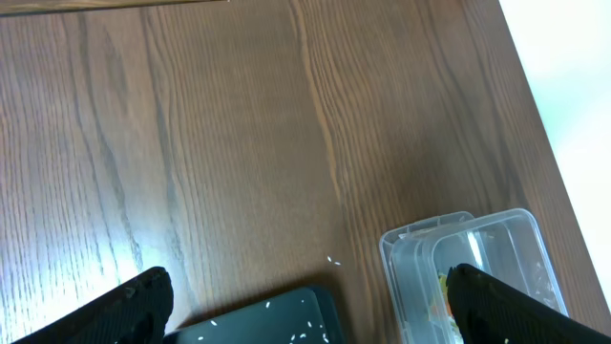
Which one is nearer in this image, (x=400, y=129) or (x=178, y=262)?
(x=178, y=262)

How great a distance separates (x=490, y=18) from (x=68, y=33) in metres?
0.60

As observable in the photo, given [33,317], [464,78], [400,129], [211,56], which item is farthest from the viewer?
[464,78]

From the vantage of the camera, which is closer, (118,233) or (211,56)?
(118,233)

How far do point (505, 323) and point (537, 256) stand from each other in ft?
1.07

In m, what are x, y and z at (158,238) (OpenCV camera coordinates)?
(-0.167, 0.073, 0.344)

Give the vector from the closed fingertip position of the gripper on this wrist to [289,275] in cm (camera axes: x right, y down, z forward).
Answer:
(-2.0, 8.7, 26.8)

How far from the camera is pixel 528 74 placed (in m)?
0.49

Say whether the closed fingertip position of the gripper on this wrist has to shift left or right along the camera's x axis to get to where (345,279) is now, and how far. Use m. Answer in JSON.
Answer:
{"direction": "right", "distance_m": 0.046}

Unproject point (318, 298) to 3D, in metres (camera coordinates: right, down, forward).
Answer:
(0.013, 0.146, 0.361)

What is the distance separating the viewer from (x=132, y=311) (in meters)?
0.07

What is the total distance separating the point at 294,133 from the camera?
397mm

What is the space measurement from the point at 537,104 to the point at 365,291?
1.313 feet

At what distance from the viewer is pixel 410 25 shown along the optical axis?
46.4 cm

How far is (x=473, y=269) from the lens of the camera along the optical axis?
3.39 inches

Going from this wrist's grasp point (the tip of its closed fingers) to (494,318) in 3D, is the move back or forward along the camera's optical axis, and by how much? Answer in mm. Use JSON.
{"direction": "back", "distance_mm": 21}

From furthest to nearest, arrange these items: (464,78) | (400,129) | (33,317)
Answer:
(464,78) → (400,129) → (33,317)

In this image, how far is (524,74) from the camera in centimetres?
49.0

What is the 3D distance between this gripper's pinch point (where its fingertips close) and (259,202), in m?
0.28

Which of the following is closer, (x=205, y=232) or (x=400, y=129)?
(x=205, y=232)

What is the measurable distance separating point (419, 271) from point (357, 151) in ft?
0.54

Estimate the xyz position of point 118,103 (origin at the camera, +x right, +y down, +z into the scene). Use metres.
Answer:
(-0.223, -0.082, 0.363)

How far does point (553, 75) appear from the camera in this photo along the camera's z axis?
17.88 inches

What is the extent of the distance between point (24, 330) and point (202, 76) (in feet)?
1.06

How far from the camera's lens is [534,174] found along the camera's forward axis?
1.502 feet

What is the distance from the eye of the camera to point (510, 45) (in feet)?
1.62

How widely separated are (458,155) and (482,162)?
0.129 ft
